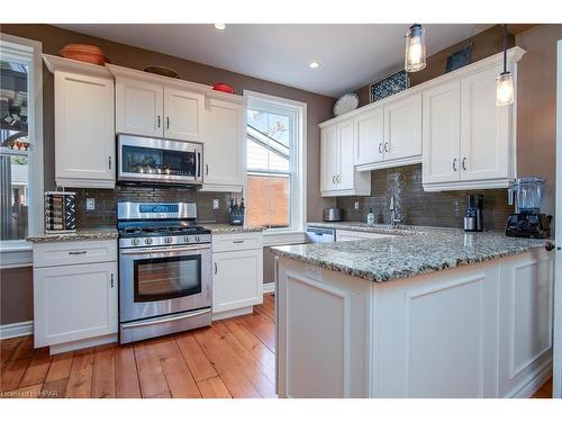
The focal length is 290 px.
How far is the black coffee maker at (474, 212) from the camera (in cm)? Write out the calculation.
Edge pixels: (473, 193), (473, 231)
Physical size ≈ 33.3 cm
Apparent size = 231 − 193 = 38 px
Depth = focal length × physical size / apparent size = 290 × 33.3 / 38 = 254.1 cm
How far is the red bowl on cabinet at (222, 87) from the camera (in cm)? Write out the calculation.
Edge pixels: (212, 86), (234, 90)
Physical size ≈ 24.7 cm
Apparent size = √((234 − 212)² + (90 − 86)²) = 22 px
Depth = focal length × physical size / apparent size = 290 × 24.7 / 22 = 325.6 cm
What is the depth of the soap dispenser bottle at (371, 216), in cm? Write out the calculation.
Edge pixels: (370, 207), (370, 225)
Physical size ≈ 22.0 cm
Apparent size = 225 − 207 = 18 px
Depth = focal length × physical size / apparent size = 290 × 22.0 / 18 = 354.4 cm
